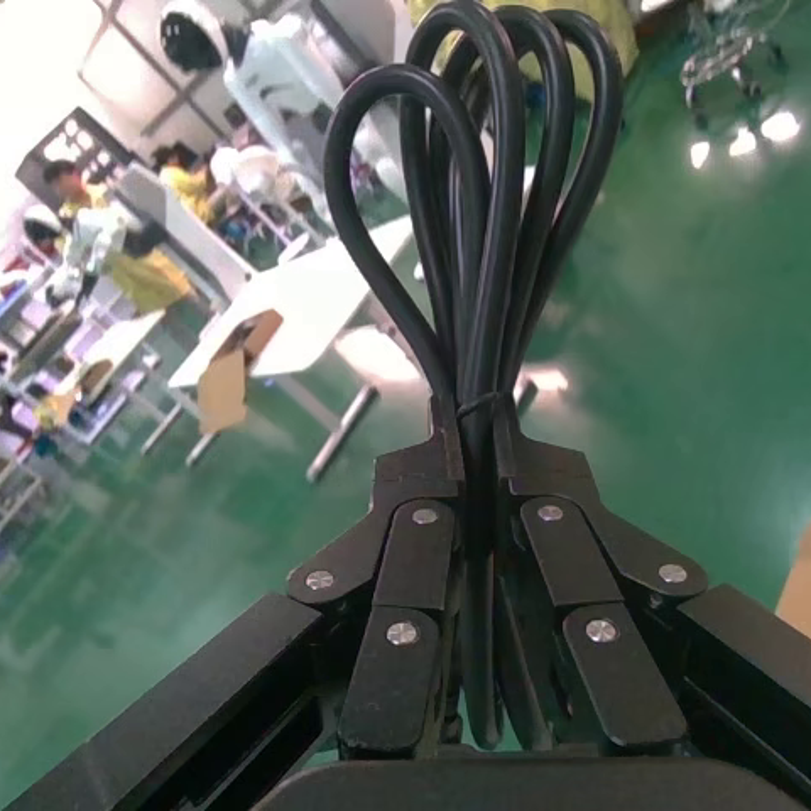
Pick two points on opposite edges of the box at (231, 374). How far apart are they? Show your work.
Real size ≈ 37.9 cm
Endpoints: (209, 433), (253, 316)
Size in pixels = √((253 − 209)² + (433 − 316)²) = 125 px
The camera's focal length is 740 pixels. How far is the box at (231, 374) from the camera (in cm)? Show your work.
Distance = focal length × real size / size in pixels = 740 × 37.9 / 125 = 224.4 cm
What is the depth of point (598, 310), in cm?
232.0
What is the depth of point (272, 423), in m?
3.367
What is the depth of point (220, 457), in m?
3.480
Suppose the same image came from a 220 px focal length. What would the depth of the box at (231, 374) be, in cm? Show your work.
Distance = focal length × real size / size in pixels = 220 × 37.9 / 125 = 66.7 cm
